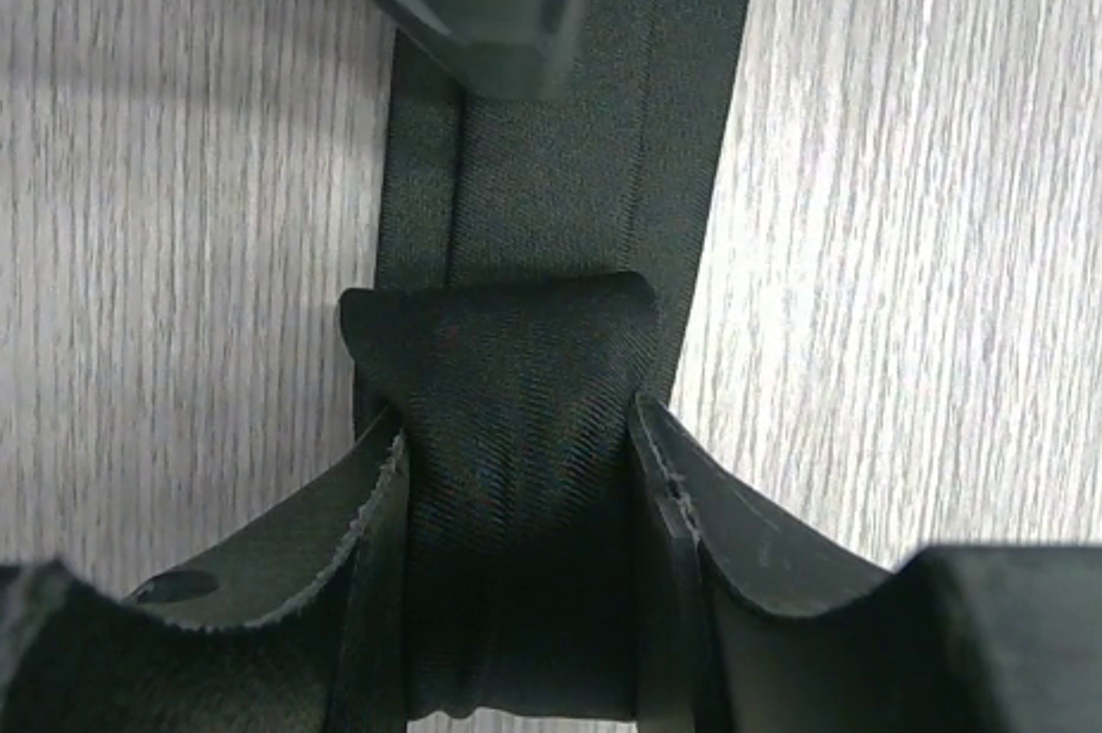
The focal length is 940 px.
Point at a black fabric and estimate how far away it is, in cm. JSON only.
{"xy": [512, 384], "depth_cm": 13.8}
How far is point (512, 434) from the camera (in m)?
0.137
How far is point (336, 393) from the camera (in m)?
0.160
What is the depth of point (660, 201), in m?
0.160
